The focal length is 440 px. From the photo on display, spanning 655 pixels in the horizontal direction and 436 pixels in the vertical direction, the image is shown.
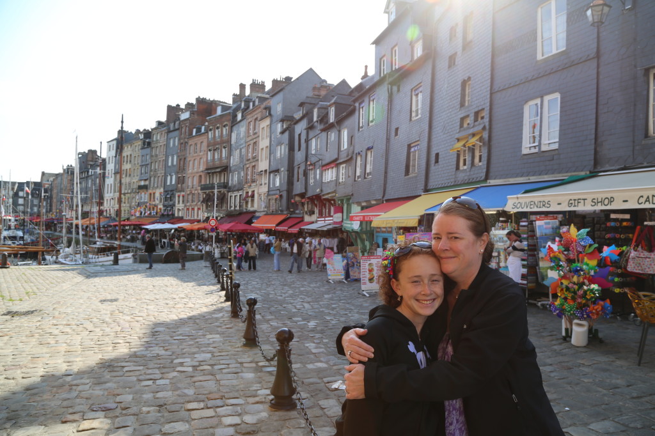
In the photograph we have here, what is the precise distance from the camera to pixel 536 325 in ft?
29.1

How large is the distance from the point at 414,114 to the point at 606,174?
1104cm

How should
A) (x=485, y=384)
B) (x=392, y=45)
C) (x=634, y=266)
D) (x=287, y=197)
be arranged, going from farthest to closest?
(x=287, y=197) → (x=392, y=45) → (x=634, y=266) → (x=485, y=384)

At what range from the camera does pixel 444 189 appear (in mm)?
17391

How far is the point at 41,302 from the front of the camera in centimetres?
1257

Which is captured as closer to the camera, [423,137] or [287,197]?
[423,137]

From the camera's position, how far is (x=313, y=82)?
47500mm

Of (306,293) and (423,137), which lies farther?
(423,137)

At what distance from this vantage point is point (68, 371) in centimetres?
607

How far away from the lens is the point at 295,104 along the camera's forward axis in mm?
45969

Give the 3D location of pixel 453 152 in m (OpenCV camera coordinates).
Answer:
(4.76, -2.48, 16.70)

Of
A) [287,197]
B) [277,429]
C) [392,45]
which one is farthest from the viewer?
[287,197]

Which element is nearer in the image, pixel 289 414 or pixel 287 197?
pixel 289 414

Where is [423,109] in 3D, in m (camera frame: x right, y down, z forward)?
(4.21, -4.80, 19.41)

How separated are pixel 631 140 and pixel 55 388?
12.2 m

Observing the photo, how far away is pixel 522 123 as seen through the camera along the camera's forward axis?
1353 cm

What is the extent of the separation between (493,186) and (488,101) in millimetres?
2987

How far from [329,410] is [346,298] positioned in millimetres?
8418

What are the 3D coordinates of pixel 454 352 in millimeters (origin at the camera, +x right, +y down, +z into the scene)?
(572, 606, 1985)

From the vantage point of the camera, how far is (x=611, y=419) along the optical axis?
439cm

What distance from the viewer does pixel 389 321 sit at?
2.07 metres

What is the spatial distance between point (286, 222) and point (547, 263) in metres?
29.6

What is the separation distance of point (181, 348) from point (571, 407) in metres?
5.72
